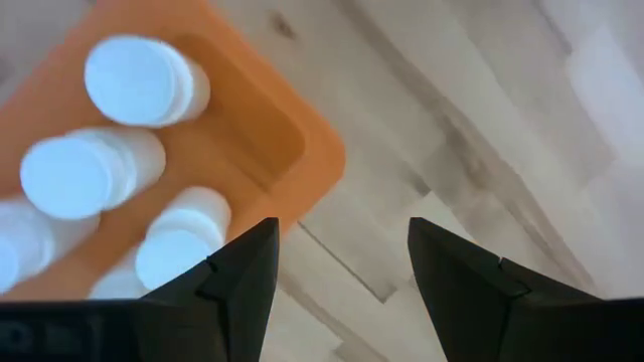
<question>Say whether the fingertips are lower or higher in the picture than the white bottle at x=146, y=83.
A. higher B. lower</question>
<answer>B. lower</answer>
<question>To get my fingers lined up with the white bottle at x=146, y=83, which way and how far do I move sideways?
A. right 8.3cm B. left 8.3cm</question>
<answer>B. left 8.3cm</answer>
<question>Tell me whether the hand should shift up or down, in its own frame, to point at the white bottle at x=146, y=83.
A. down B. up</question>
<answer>B. up</answer>
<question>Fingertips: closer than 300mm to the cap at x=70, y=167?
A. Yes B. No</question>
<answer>A. Yes</answer>
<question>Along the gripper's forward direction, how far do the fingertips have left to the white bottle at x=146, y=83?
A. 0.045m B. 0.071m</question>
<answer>A. 0.045m</answer>
